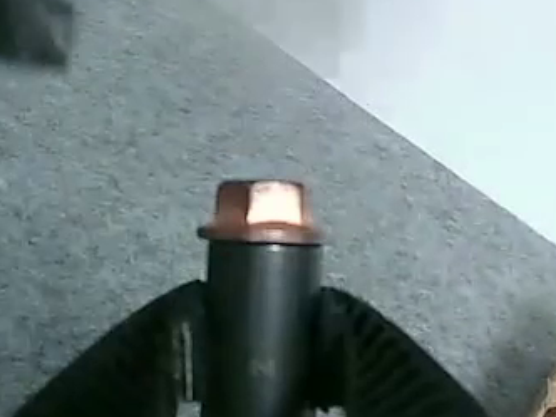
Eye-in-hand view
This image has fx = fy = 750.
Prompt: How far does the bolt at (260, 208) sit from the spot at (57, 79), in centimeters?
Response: 34.1 cm

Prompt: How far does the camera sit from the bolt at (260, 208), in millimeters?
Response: 121 mm

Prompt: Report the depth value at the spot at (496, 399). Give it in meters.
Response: 0.342 m

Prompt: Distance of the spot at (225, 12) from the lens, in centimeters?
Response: 60.3 cm

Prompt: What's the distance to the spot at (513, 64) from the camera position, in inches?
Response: 18.7 in

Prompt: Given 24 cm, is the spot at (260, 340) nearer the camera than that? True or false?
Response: true

